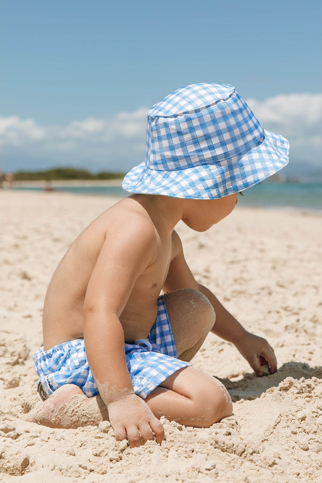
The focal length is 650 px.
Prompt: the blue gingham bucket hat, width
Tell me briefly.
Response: The blue gingham bucket hat: about 0.263 m.

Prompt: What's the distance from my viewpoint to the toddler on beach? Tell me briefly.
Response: Close to 1.011 m.

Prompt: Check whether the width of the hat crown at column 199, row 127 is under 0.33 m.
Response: yes

